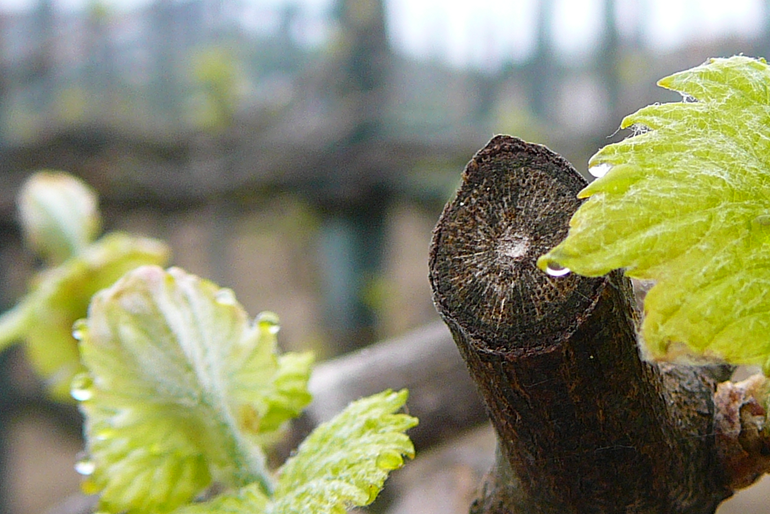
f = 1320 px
> What's the depth of the pruned cut end in this frame? Round it. Tell me briefly.
Roughly 8 centimetres from the viewpoint.
> will need to grip the pruned cut end, how wide is it
Round it. Tell me briefly.
1 centimetre
